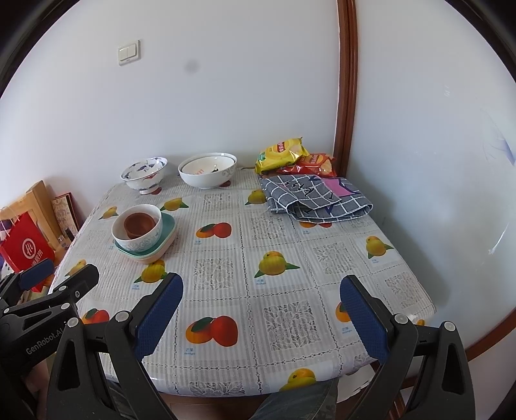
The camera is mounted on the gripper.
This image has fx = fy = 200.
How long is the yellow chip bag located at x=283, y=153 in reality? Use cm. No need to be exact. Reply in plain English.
Best guess, 17 centimetres.
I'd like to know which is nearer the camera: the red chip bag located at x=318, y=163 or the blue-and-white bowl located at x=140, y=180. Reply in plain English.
The nearer one is the blue-and-white bowl.
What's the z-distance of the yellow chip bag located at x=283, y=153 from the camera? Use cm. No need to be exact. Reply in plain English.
Around 62 centimetres.
